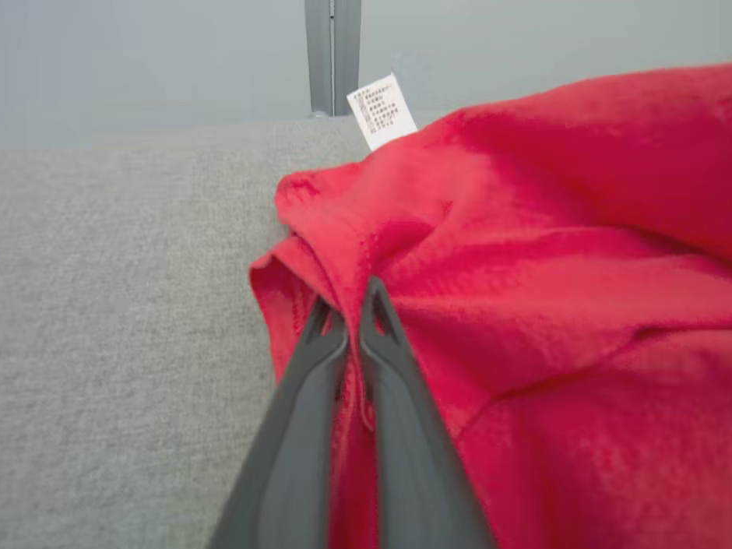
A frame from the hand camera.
In the frame, is the garment seen at (592, 230) to the right or to the left of the metal strip? Format: JSON
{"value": "right"}

Moving the white care label horizontally to reach the garment seen at (592, 230): right or left? Format: JSON
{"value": "right"}

The garment seen at (592, 230) is where the metal strip needs to go. Does it have to move closer to the camera or farther from the camera? Format: JSON
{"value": "closer"}

Would getting the metal strip to the white care label involve moving it closer to the camera or farther from the camera? Format: JSON
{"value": "closer"}

relative to the metal strip, is the garment seen at (592, 230) down or up in the photo
Format: JSON
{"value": "down"}

Is the white care label too wide for the jaws at an opening of 1 cm? Format: JSON
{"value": true}

With respect to the garment seen at (592, 230), does the white care label appear down or up in the frame? Format: JSON
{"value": "up"}

